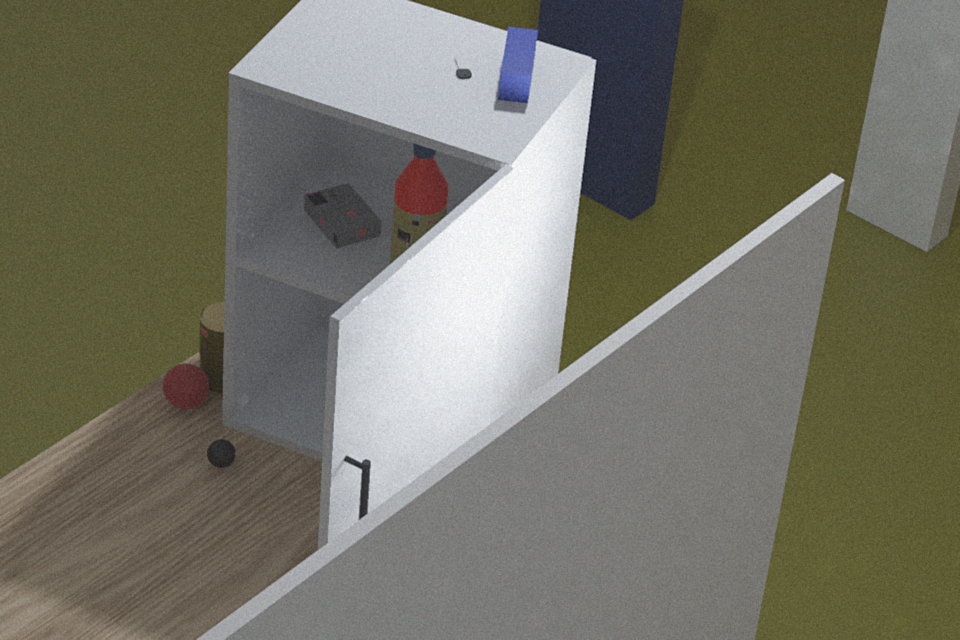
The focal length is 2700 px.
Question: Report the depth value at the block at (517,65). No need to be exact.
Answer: approx. 3.4 m

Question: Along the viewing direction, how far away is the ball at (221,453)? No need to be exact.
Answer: approx. 3.7 m

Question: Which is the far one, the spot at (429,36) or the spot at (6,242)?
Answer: the spot at (6,242)

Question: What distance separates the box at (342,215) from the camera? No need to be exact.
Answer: approx. 3.7 m

